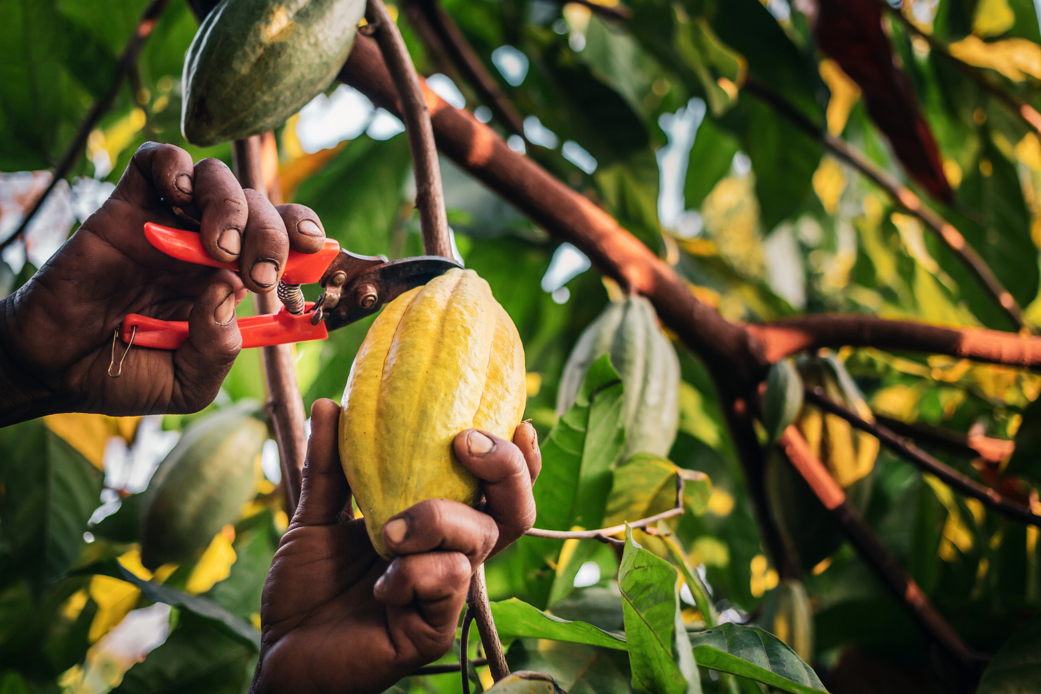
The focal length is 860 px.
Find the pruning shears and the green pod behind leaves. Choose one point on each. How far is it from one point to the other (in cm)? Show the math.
Pruning shears: at (295, 312), depth ≈ 46.7 cm
Green pod behind leaves: at (201, 485), depth ≈ 73.8 cm
Difference across the image ≈ 20.4 cm
Depth difference = 73.8 - 46.7 = 27.1 cm
Distance = √(difference across the image² + depth difference²) = √(20.4² + 27.1²) = 33.9 cm
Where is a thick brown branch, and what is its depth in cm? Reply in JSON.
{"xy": [571, 220], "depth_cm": 80.0}
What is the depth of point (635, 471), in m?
0.630
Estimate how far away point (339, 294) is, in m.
0.475
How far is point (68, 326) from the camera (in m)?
0.446
